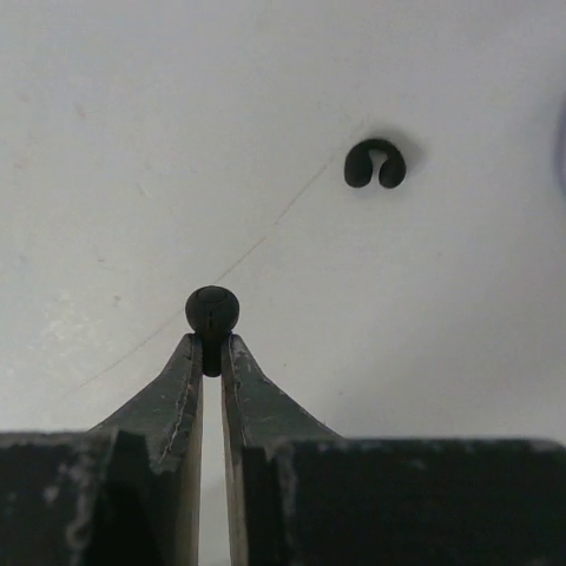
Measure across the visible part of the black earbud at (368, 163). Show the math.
True span ≈ 2.6 cm
Edges: (344, 163), (405, 163)
Span in pixels = 405 − 344 = 61 px
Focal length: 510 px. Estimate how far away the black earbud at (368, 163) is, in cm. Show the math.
Distance = focal length × true span / span in pixels = 510 × 2.6 / 61 = 21.7 cm
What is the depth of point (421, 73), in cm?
21.6
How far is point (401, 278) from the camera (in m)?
0.245
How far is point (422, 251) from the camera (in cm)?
23.8
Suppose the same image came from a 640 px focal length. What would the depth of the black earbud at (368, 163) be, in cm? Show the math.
Distance = focal length × true span / span in pixels = 640 × 2.6 / 61 = 27.3 cm
